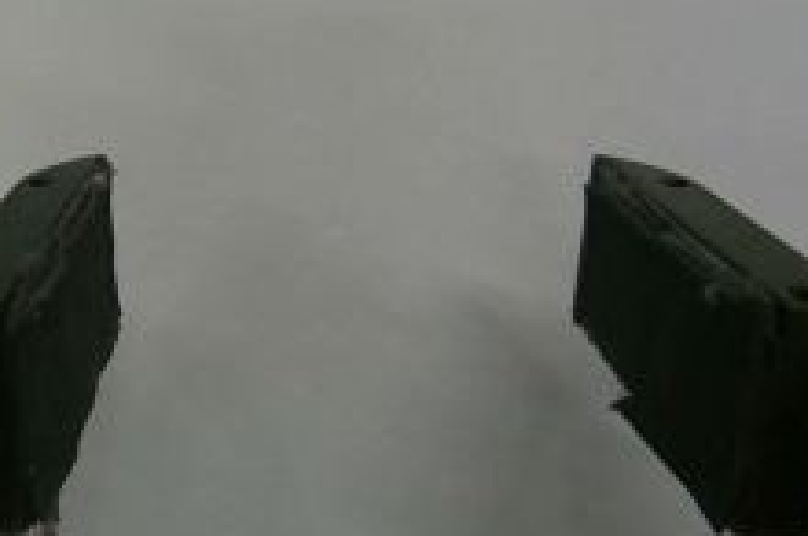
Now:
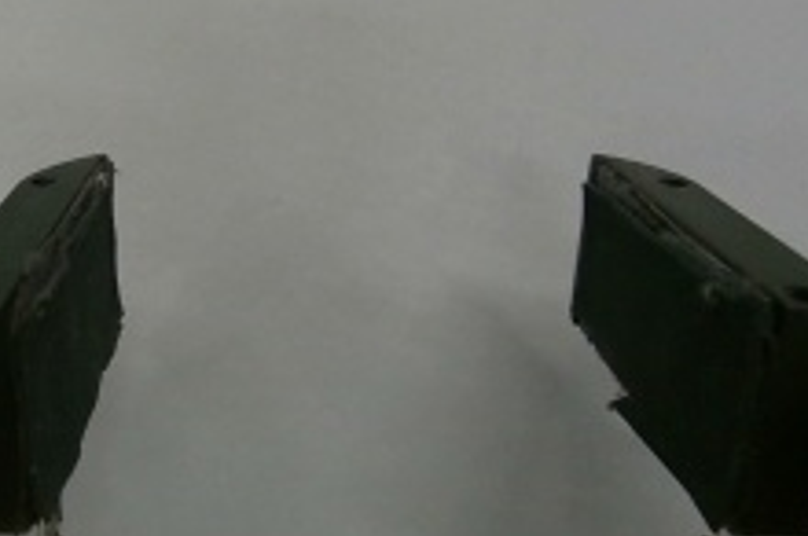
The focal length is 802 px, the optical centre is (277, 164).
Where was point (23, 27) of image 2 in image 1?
[78, 38]
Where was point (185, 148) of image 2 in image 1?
[241, 165]
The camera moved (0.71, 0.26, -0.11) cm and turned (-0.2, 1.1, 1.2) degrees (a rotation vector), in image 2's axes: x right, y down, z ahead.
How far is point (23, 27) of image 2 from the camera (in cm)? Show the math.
Same point in image 1: (78, 38)
Lens distortion: small
Corrected for the turn = (78, 38) rotated by (0.2, -1.1, -1.2) degrees = (59, 39)
Parallax in x = 59 - 23 = 36 px
Pixels from centre = 59 - 277 = -218 px
Depth = (focal length × move right - pixels from centre × move ahead) / parallax = (802 × 0.71 - (-218) × (-0.11)) / 36 = (569.42 - 23.98) / 36 = 545.44 / 36 = 15.2 cm
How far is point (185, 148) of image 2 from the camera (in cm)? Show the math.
Same point in image 1: (241, 165)
Lens distortion: small
Corrected for the turn = (241, 165) rotated by (0.2, -1.1, -1.2) degrees = (226, 163)
Parallax in x = 226 - 185 = 41 px
Pixels from centre = 226 - 277 = -51 px
Depth = (focal length × move right - pixels from centre × move ahead) / parallax = (802 × 0.71 - (-51) × (-0.11)) / 41 = (569.42 - 5.61) / 41 = 563.81 / 41 = 13.8 cm
